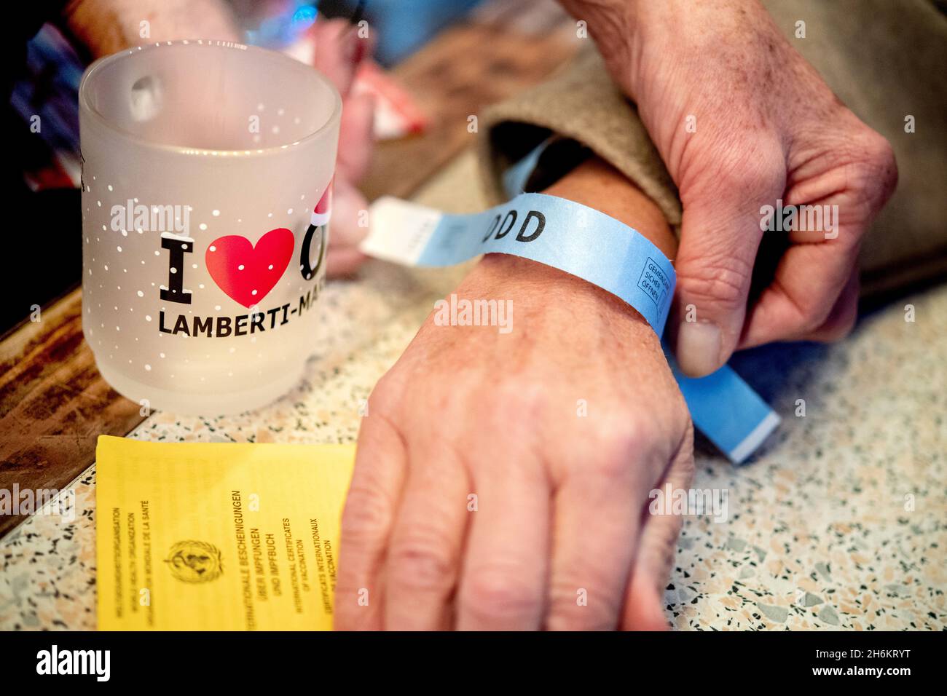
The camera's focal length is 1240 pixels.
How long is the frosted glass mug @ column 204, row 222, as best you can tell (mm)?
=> 115 millimetres end to end.
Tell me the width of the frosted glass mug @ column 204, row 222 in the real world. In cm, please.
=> 7.5 centimetres, roughly.
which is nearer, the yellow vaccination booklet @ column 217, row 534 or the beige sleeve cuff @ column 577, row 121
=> The yellow vaccination booklet, it seems.
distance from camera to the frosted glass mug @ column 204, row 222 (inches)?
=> I'd say 14.4 inches.
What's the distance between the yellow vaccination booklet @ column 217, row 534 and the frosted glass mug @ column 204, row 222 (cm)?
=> roughly 9.4 centimetres
